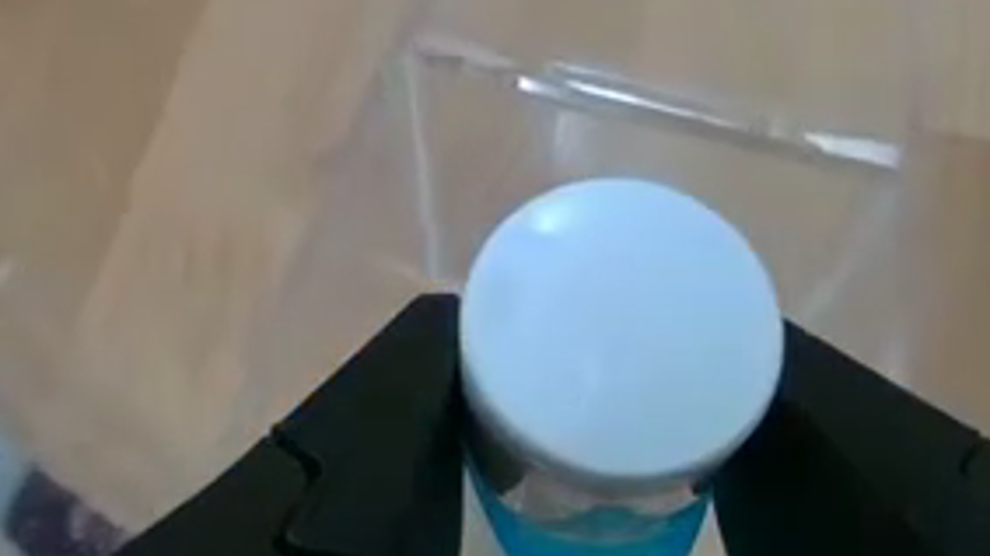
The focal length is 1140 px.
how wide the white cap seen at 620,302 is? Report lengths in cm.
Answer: 2.2 cm
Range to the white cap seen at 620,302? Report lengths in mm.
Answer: 77 mm
